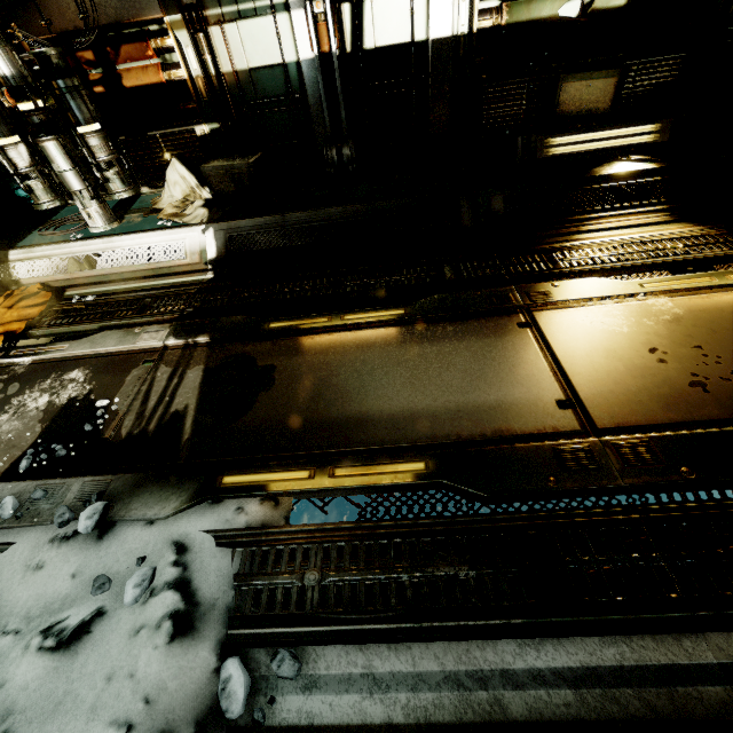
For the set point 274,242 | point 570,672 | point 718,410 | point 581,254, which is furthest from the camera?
point 274,242

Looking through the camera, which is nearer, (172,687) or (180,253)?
(172,687)

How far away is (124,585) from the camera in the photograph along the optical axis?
202 centimetres

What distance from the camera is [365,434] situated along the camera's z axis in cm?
266

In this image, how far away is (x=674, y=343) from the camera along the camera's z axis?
294 cm

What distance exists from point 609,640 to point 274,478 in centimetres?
196

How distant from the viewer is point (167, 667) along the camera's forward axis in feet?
5.49

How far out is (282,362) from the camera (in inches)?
132

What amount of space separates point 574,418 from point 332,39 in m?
5.53

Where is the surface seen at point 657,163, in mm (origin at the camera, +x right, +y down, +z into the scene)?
(3566, -2487, 4484)

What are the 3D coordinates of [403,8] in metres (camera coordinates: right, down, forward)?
(0.49, -4.68, 4.79)

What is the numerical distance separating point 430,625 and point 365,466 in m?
0.93

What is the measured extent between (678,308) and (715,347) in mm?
519

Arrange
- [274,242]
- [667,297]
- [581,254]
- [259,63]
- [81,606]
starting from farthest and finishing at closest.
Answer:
1. [259,63]
2. [274,242]
3. [581,254]
4. [667,297]
5. [81,606]

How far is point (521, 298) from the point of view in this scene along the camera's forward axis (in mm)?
3533

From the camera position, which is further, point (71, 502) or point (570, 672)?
point (71, 502)

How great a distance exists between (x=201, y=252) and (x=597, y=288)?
4.68 metres

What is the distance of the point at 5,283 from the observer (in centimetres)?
511

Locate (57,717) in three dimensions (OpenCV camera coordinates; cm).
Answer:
(-128, 145, 152)

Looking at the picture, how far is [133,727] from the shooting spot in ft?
4.92

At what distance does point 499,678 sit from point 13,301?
6211 millimetres

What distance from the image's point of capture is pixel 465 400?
278 centimetres

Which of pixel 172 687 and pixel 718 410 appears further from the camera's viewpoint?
pixel 718 410
